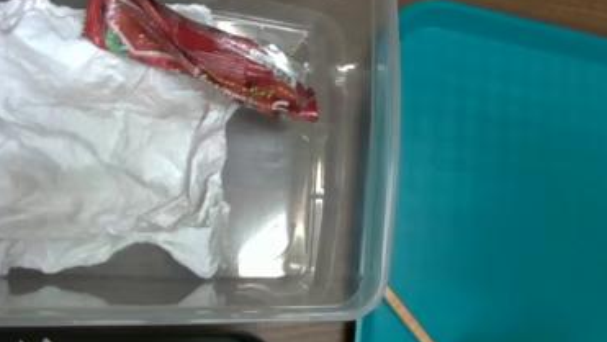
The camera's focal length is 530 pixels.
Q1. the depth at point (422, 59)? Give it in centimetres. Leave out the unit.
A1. 37.5

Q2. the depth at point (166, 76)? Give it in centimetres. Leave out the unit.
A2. 30.2

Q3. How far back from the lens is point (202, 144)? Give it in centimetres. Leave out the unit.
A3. 29.4

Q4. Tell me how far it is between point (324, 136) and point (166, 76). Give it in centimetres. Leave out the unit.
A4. 10.4

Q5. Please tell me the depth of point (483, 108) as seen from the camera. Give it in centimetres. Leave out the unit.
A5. 38.1

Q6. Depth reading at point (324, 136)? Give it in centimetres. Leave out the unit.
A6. 34.7

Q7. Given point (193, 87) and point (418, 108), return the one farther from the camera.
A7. point (418, 108)

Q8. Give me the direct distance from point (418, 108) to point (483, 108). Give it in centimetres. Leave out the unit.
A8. 5.2

